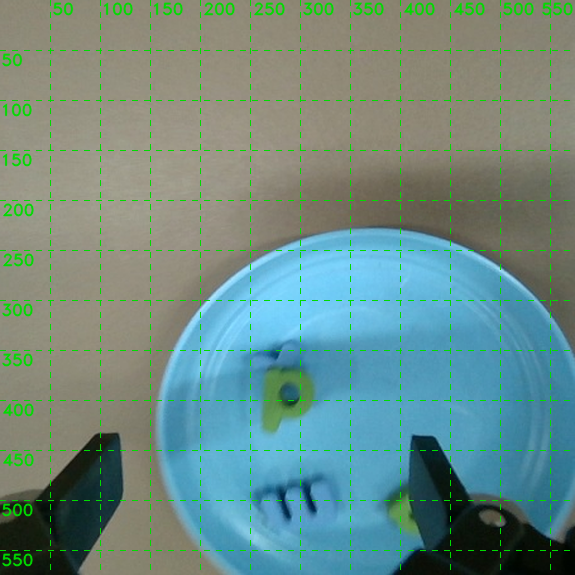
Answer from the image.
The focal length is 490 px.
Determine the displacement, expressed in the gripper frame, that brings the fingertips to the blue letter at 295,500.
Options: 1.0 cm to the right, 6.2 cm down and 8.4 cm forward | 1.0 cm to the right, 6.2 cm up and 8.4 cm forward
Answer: 1.0 cm to the right, 6.2 cm down and 8.4 cm forward
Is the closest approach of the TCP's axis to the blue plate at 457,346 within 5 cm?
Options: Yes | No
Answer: No
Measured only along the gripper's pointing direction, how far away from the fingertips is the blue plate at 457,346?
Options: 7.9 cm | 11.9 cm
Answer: 7.9 cm
